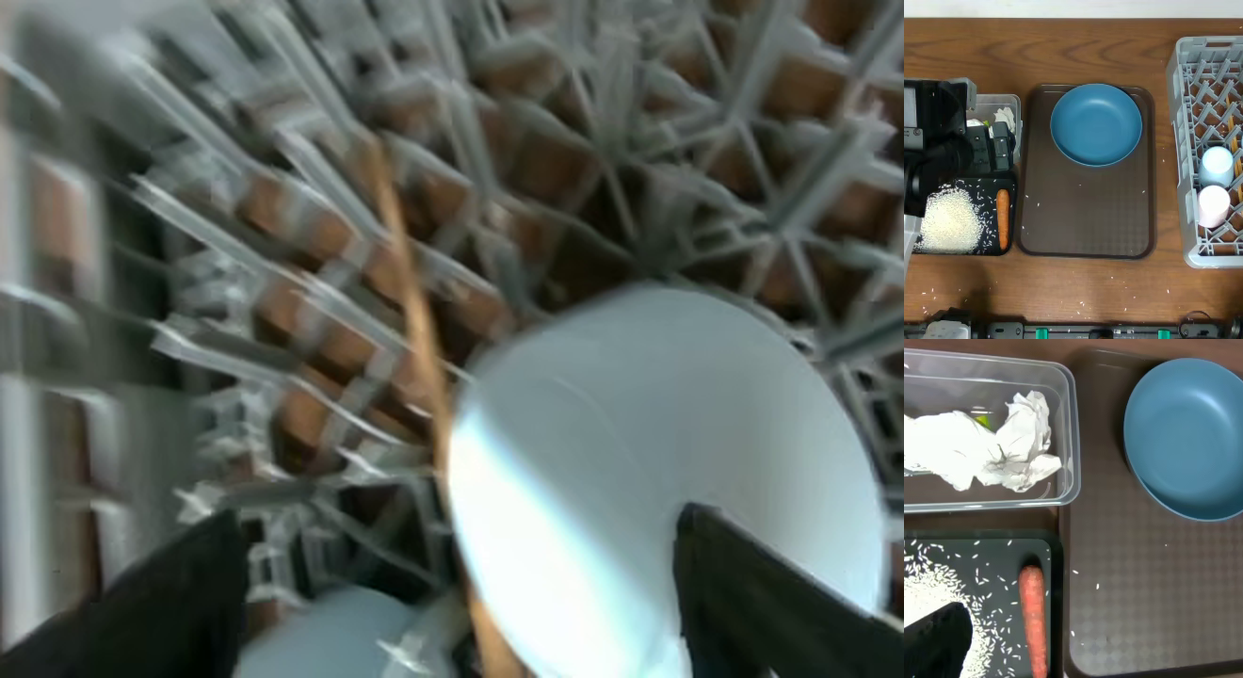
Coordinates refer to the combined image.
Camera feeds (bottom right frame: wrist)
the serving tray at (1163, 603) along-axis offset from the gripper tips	9 inches
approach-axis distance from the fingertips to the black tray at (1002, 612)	7 inches
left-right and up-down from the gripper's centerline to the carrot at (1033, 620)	left 3 inches and down 7 inches
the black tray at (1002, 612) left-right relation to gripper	left
